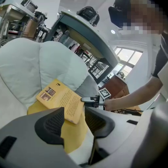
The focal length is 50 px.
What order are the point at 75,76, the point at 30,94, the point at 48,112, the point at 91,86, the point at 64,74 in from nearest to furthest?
the point at 48,112, the point at 30,94, the point at 64,74, the point at 75,76, the point at 91,86

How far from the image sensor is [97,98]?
0.991ft

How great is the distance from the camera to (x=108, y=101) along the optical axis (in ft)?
0.956

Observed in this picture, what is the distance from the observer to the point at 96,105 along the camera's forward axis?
11.60 inches

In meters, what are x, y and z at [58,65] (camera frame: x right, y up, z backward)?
(-0.155, 0.120, -0.273)

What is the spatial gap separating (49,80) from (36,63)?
0.403ft

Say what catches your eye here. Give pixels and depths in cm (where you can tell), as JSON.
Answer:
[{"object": "book", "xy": [61, 100], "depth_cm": 22.6}, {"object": "white armchair", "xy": [20, 69]}, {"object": "yellow cushion", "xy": [74, 134]}]

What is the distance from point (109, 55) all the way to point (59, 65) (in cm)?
45.5

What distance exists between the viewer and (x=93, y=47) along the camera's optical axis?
0.376 m

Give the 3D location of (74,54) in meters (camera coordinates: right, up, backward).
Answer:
(-0.073, 0.252, -0.373)

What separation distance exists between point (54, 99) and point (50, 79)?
0.425 feet

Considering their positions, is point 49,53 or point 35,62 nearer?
point 35,62

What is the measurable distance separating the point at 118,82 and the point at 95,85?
0.768m

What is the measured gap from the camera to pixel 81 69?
0.419 meters

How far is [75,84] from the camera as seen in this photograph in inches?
15.70

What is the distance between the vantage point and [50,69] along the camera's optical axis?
0.240 m

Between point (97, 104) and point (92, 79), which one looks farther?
point (92, 79)

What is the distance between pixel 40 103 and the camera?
19.9cm
